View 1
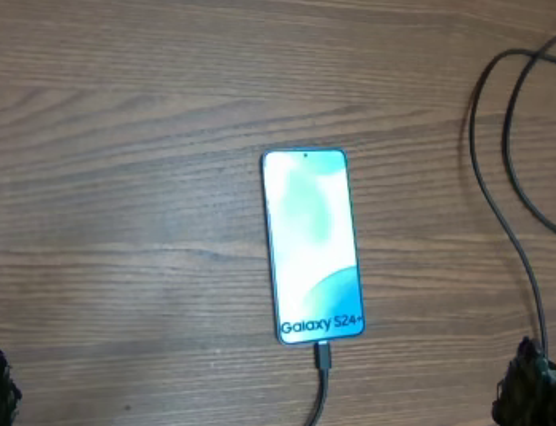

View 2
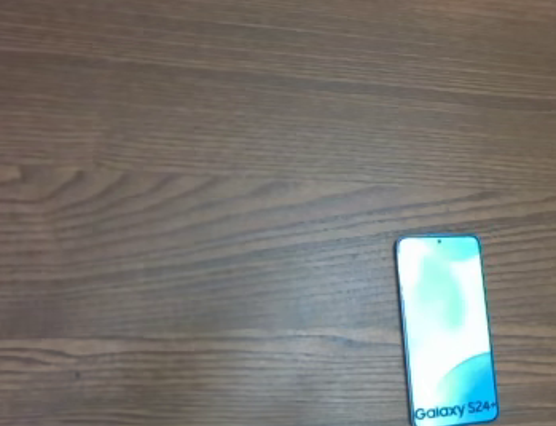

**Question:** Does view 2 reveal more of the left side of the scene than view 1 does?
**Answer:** yes

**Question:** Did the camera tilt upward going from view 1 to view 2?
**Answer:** yes

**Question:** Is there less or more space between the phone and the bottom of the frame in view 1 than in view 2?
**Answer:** more

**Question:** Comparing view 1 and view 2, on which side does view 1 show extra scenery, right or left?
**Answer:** right

